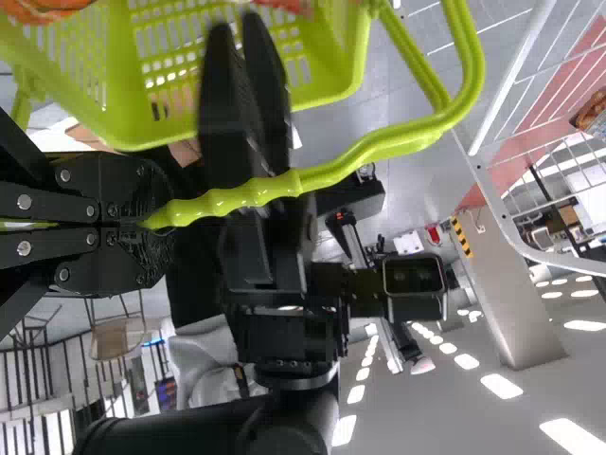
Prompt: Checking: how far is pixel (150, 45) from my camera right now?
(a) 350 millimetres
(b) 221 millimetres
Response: a

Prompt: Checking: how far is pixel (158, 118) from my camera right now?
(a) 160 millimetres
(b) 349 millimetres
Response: b

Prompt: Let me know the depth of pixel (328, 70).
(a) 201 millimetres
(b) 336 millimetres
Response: b

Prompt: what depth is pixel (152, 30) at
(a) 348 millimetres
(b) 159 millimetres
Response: a

